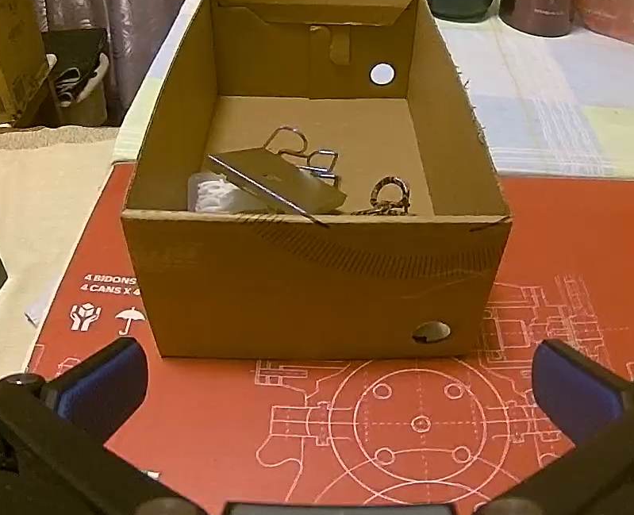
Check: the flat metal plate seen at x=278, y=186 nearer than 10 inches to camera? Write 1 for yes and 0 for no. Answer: 0
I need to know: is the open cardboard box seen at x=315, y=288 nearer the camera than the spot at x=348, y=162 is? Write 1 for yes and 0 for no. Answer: 1
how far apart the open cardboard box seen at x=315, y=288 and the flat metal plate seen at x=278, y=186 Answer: ~4.4 inches.
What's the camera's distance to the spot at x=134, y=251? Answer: ~12.5 inches.
